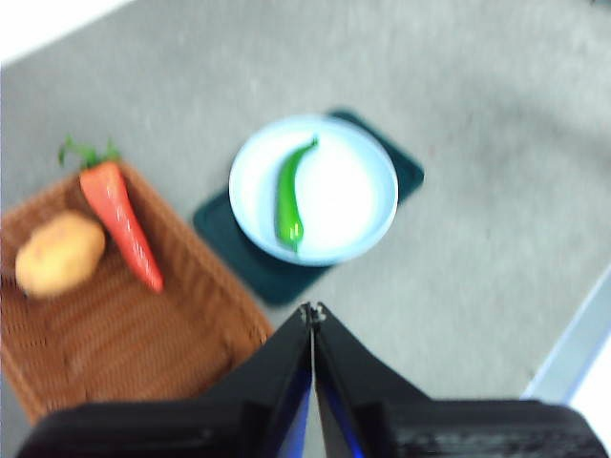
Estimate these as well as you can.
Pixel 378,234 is 20 millimetres above the table.
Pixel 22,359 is 56 millimetres above the table.
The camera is 458 millimetres above the table.
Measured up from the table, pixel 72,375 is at 20 millimetres.
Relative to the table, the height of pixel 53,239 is 73 millimetres.
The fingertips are 329 millimetres off the table.
